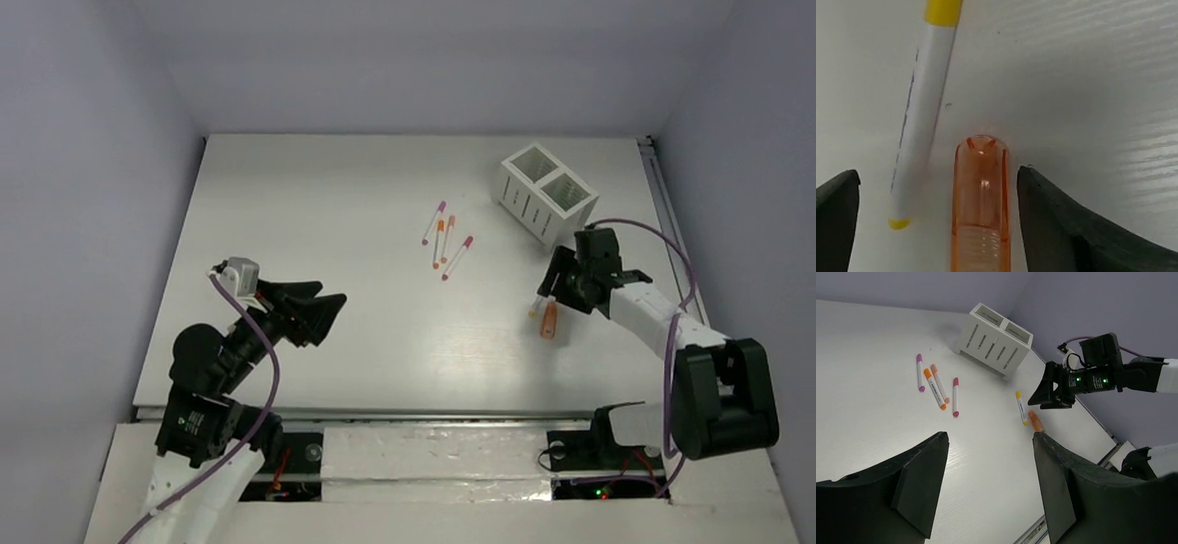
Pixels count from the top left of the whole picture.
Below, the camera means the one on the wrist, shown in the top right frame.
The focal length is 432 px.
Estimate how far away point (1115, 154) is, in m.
0.167
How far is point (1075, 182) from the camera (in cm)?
17.4
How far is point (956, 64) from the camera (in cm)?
17.2
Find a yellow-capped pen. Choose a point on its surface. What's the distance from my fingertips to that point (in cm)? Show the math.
Where the fingertips would meet: at (938, 178), depth: about 14.9 cm
Yellow-capped pen: at (927, 82), depth: about 17.6 cm
Forward = object depth - fingertip depth = 17.6 - 14.9 = 2.7 cm
Right of the fingertips: about -0.5 cm
Down from the fingertips: about -3.6 cm
Total distance = sqrt(forward^2 + right^2 + down^2) = sqrt(2.7^2 + (-0.5)^2 + (-3.6)^2) = 4.5 cm
